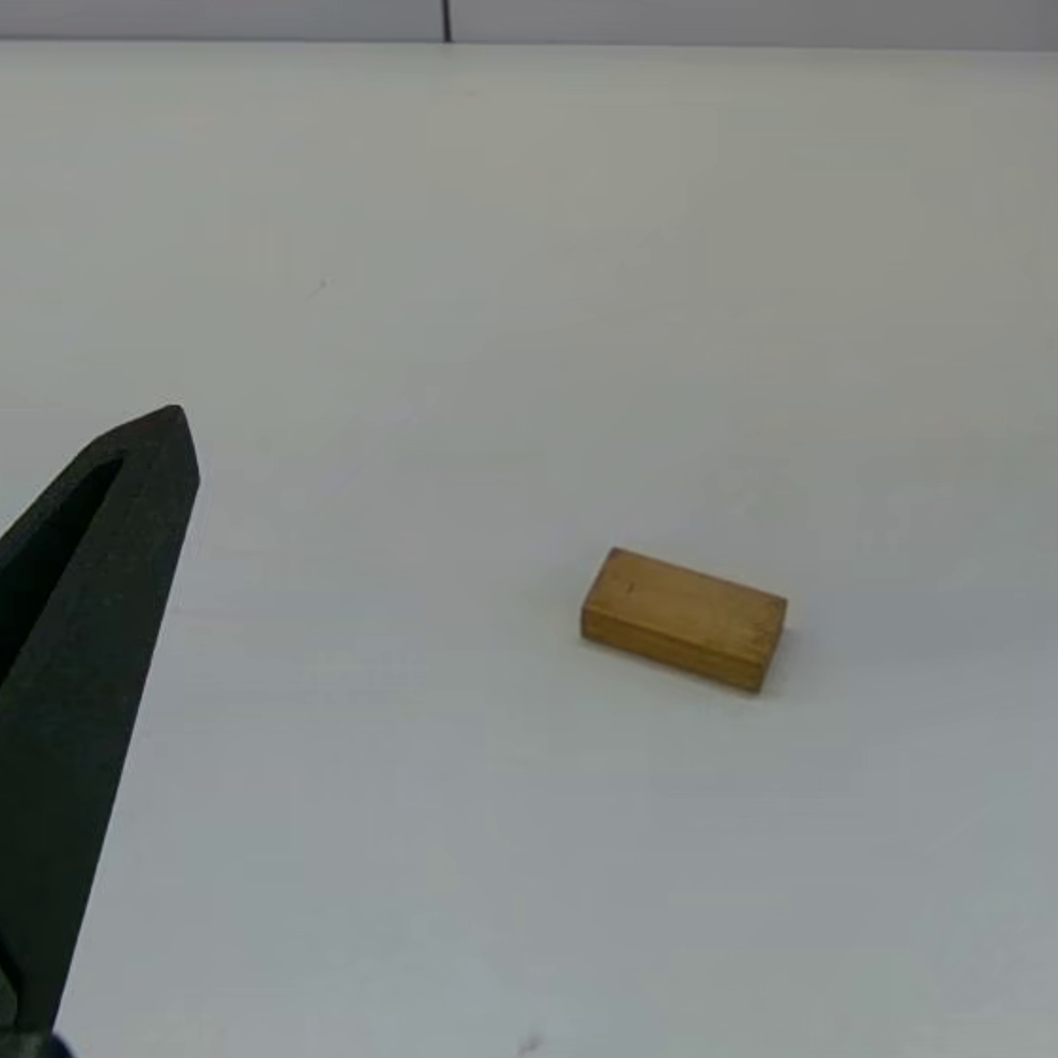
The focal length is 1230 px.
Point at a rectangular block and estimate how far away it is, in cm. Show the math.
Pixel: (669, 614)
Endpoints: (590, 589), (774, 647)
Span in the image = √((774 - 590)² + (647 - 589)²) = 193 px
True span ≈ 5.6 cm
Depth = focal length · true span / span in the image = 1230 · 5.6 / 193 = 35.7 cm
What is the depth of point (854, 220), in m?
0.547
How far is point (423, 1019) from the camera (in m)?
0.296
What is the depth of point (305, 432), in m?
0.444
